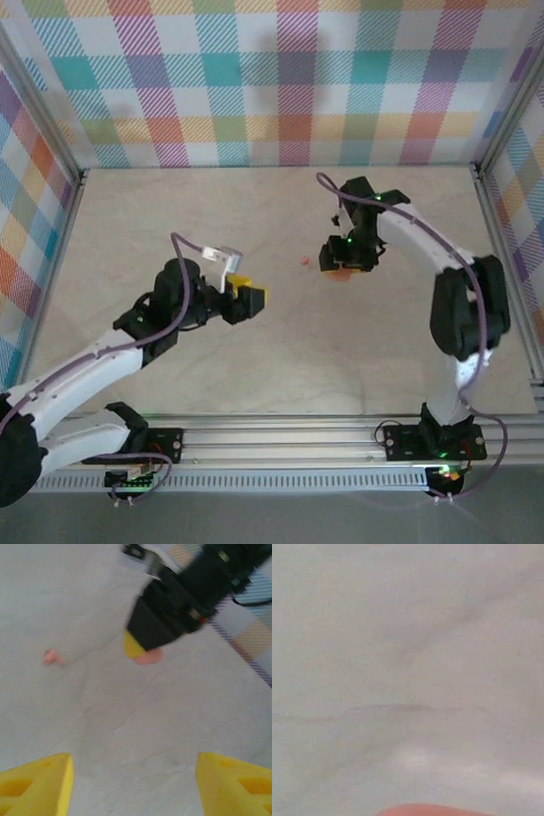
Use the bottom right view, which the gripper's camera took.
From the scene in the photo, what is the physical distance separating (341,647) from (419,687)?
0.03m

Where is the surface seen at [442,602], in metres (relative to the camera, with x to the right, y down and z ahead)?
(0.012, -0.025, 0.180)

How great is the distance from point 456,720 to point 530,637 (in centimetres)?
4.1

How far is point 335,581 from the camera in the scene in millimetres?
196

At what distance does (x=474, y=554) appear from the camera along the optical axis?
0.17 metres

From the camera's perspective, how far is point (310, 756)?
226 mm

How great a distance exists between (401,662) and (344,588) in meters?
0.03

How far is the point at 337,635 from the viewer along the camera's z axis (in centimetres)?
20.3

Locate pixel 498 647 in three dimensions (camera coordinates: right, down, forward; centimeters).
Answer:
(2.9, -1.1, 17.7)

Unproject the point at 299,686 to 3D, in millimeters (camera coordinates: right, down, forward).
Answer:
(-40, 2, 218)

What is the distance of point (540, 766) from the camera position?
0.601ft

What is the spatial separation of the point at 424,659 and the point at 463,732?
1.13 inches

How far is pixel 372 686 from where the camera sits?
0.20m

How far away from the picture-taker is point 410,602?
0.19 metres

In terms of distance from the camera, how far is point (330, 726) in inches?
8.56

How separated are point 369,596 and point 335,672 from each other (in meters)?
0.03

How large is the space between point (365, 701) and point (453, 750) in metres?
0.04

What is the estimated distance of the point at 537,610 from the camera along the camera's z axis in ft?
0.55
